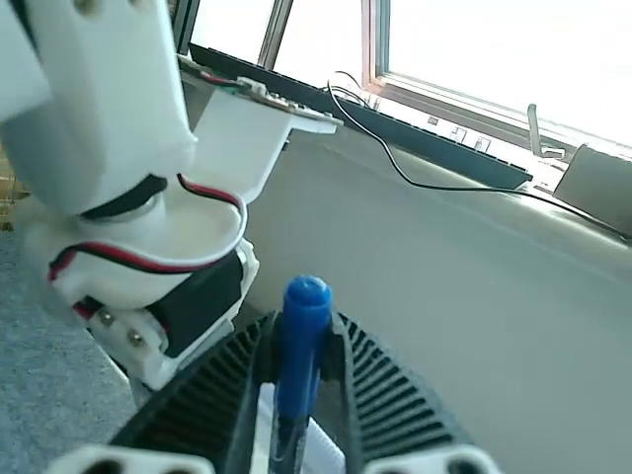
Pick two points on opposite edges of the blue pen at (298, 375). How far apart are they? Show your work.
Actual size ≈ 1.2 cm
Endpoints: (280, 372), (318, 379)
Size in pixels = √((318 − 280)² + (379 − 372)²) = 39 px
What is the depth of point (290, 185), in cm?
55.6
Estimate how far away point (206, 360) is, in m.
0.103
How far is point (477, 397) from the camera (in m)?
0.441
